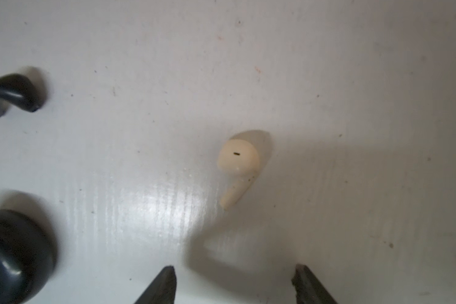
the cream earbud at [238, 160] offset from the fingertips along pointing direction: 0.019 m
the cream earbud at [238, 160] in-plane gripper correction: right by 0.003 m and up by 0.047 m
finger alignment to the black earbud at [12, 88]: left by 0.096 m and up by 0.073 m
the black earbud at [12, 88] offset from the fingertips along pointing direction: 0.033 m
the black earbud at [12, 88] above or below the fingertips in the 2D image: above
